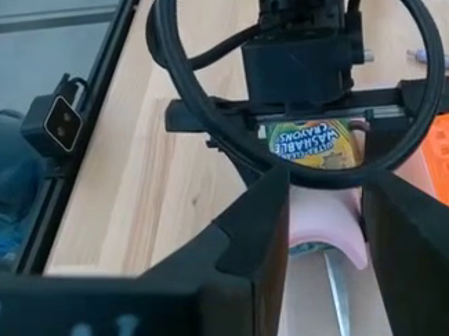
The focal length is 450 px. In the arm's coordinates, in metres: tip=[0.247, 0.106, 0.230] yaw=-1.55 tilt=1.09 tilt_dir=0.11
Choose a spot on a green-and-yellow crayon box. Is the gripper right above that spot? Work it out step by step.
Green-and-yellow crayon box: at (312, 143)
Spot straight below the gripper: below the picture
Offset right in the picture: about -0.011 m
Offset up in the picture: about 0.083 m
Picture right, in the arm's axes = (cos(yaw), sin(yaw)) = (cos(-1.55), sin(-1.55)) = (0.021, -1.000)
Picture up, in the arm's axes = (-sin(yaw), cos(yaw)) = (1.000, 0.021)
Move = offset right * picture right + offset up * picture up = -0.011 * (0.021, -1.000) + 0.083 * (1.000, 0.021) = (0.083, 0.013) m
Target = tip + move = (0.247, 0.106) + (0.083, 0.013) = (0.330, 0.119) m
Length of the move = sqrt(0.083^2 + 0.013^2) = 0.084 m
Lined up (within 0.02 m)? 0.084 >= 0.02, so no
